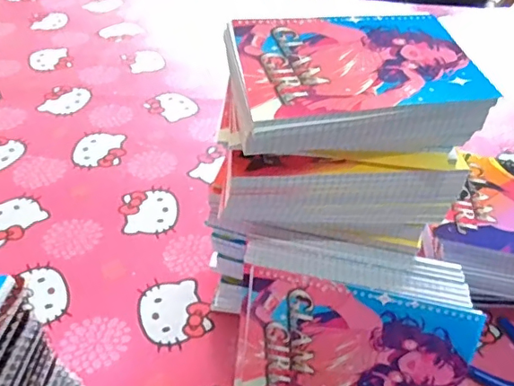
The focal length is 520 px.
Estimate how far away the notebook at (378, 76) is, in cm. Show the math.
Edges: (233, 100), (500, 93)
Physical size: about 23.3 cm
Size in pixels = sqrt((500 - 233)^2 + (100 - 93)^2) = 267 px
Depth = focal length * physical size / size in pixels = 520 * 23.3 / 267 = 45.4 cm
